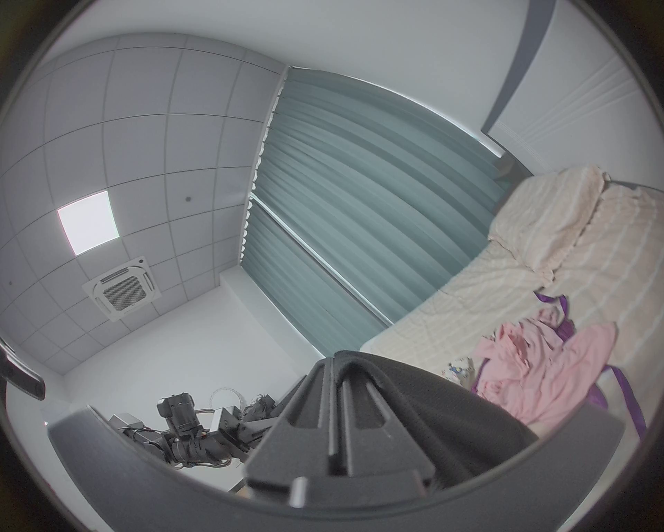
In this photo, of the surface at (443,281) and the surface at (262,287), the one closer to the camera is the surface at (443,281).
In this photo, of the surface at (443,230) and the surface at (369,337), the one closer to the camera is the surface at (443,230).
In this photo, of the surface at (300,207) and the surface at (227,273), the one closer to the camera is the surface at (300,207).
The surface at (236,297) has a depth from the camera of 3.0 m.
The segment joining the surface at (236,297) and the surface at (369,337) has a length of 2.4 m.
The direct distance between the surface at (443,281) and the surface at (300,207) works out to 1.7 m.
